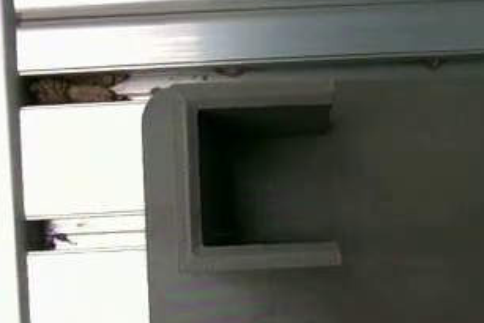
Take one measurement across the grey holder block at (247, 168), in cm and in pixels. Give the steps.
Real size ≈ 3.9 cm
Edge pixels: (244, 89), (252, 268)
Size in the image = sqrt((252 - 244)^2 + (268 - 89)^2) = 179 px
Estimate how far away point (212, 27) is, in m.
0.172
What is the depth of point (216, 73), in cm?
17.2
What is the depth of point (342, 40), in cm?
17.2
